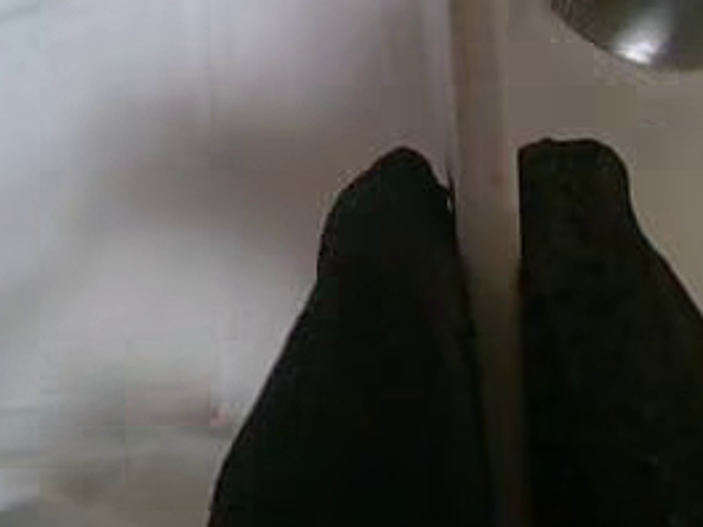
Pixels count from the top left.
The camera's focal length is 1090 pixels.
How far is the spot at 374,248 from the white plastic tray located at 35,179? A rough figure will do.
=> approximately 12 cm
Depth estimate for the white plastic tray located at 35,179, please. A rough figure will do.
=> approximately 18 cm
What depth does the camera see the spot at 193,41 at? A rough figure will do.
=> approximately 17 cm
